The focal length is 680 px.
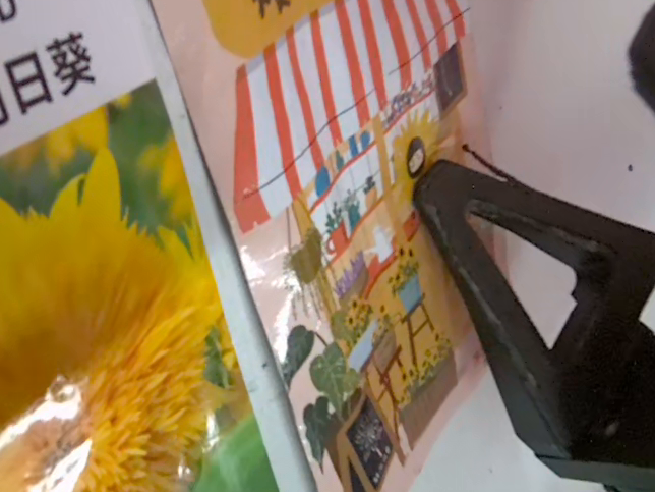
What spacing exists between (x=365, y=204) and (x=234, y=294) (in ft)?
0.17

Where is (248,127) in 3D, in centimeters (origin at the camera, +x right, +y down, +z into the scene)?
(-1.8, -2.4, 14.5)

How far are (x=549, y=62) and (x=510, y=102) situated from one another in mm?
32

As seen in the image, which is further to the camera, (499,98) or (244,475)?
(499,98)

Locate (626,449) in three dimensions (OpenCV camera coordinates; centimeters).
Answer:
(7.4, 4.9, 19.6)

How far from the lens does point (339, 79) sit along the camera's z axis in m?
0.17

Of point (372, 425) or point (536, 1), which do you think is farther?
point (536, 1)

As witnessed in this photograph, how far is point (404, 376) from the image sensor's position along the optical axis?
8.28 inches

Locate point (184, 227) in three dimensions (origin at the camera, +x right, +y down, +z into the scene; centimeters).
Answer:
(-2.9, -0.3, 13.3)

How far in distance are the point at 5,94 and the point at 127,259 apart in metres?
0.04

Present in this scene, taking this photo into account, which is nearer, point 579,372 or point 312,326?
point 312,326

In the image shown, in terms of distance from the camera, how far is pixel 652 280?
23.2 centimetres

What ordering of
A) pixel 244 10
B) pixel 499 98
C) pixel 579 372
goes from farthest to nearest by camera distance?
pixel 499 98 > pixel 579 372 > pixel 244 10

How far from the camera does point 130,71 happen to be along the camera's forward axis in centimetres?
11.9

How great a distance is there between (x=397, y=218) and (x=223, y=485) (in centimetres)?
8.5

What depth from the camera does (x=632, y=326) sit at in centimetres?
22.6

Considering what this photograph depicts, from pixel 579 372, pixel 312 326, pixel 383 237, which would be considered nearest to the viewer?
pixel 312 326

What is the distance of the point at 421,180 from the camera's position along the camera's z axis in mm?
204

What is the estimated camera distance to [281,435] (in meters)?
0.17

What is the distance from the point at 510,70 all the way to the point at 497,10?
20 millimetres

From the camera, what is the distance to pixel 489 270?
211 millimetres

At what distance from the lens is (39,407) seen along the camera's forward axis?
0.360 ft

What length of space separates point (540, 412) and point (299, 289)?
3.40 inches
